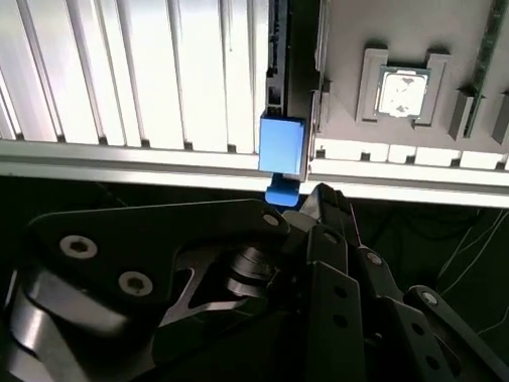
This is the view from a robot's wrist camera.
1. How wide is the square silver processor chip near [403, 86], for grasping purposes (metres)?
0.035 metres
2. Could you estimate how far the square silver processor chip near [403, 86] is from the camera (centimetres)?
30.2 centimetres
